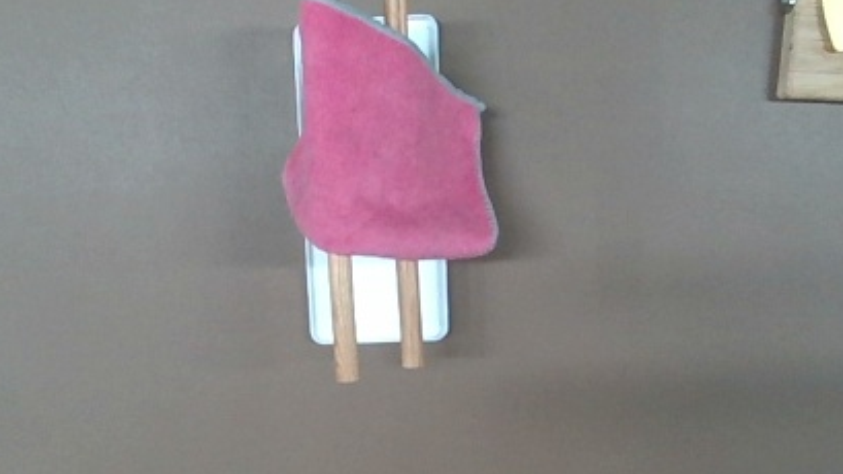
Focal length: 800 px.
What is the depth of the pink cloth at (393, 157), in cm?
48.5
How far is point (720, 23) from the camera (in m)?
0.579
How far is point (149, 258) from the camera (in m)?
0.620
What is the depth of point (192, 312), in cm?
62.5
